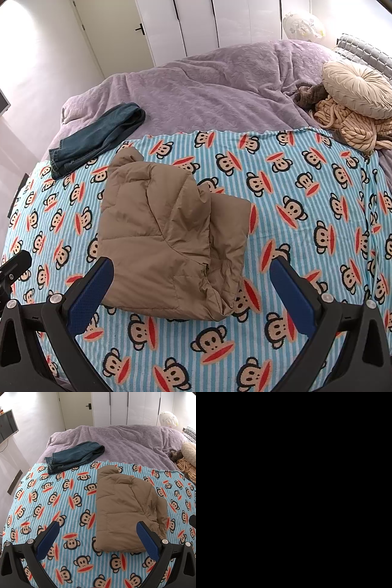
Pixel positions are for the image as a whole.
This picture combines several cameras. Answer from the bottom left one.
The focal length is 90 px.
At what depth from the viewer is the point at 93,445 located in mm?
684

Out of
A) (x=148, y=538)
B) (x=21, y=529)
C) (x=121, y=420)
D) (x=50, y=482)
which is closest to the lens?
(x=148, y=538)

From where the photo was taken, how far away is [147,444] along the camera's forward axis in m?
0.791

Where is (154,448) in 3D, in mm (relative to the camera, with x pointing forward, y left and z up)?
(770, -578, 438)

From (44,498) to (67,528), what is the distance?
229 millimetres

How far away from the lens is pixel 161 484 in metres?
0.515

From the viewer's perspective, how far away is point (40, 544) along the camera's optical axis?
63 mm

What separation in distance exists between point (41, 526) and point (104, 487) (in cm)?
35.7

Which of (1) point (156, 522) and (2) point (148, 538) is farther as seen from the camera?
(1) point (156, 522)

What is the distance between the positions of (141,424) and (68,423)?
1.984 metres

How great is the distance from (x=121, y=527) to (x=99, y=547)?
99 mm

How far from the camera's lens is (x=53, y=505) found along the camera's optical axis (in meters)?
0.434

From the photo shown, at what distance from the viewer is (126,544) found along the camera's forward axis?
0.239 m

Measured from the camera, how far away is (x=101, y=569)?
26.2 centimetres

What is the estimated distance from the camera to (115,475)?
382 millimetres

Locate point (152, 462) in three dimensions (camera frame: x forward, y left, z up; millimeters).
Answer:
(654, -447, 235)

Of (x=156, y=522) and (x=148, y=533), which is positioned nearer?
(x=148, y=533)
